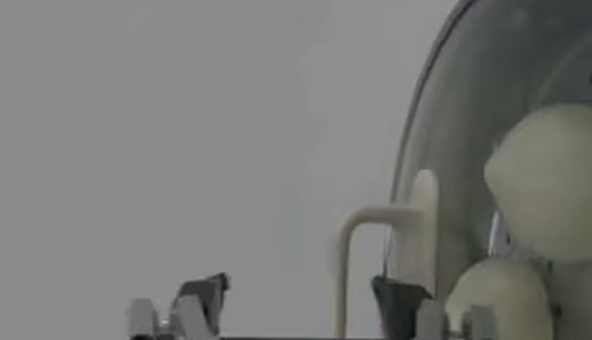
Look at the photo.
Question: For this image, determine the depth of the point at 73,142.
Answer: The point at 73,142 sits about 55.0 cm away.

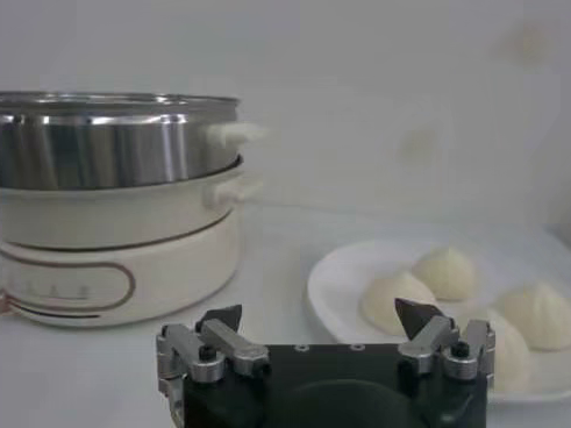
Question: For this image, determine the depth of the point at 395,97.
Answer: The point at 395,97 sits about 67.1 cm away.

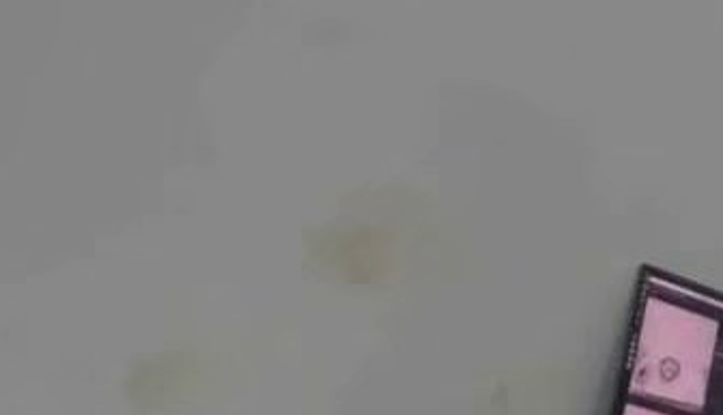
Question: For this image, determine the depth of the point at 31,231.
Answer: The point at 31,231 sits about 70.3 cm away.

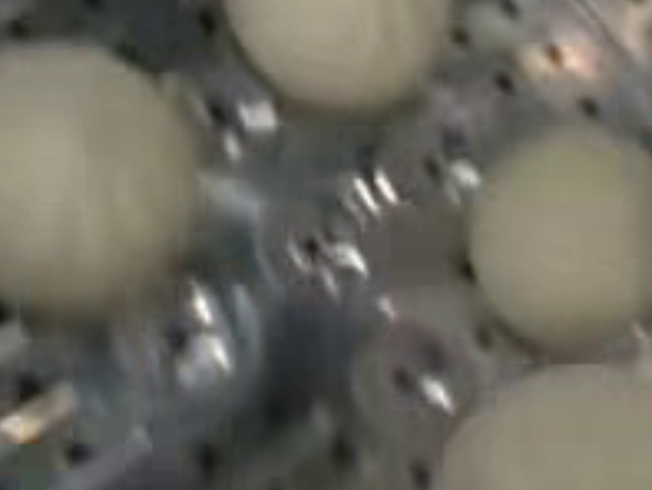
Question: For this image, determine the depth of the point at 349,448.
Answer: The point at 349,448 sits about 35.2 cm away.

